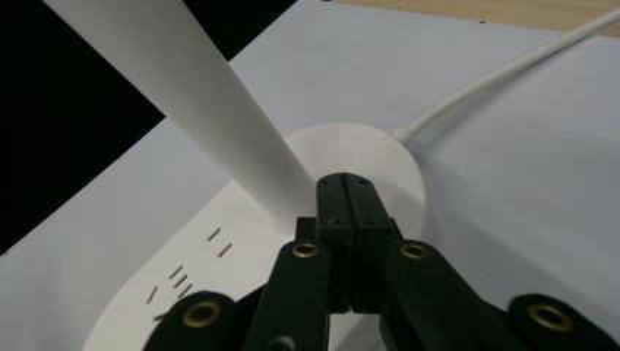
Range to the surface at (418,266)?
6.3 cm.
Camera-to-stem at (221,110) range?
8.6 cm.
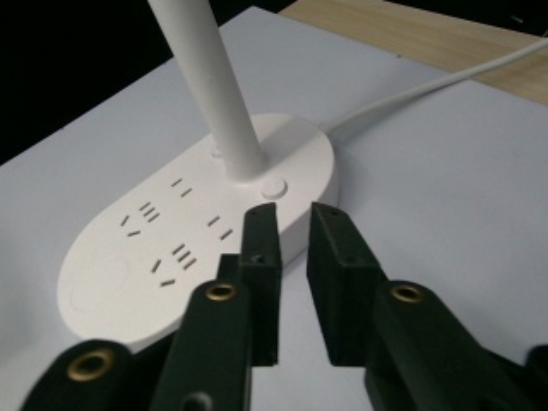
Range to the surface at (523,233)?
19.3 cm.
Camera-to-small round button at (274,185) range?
20.7 cm.
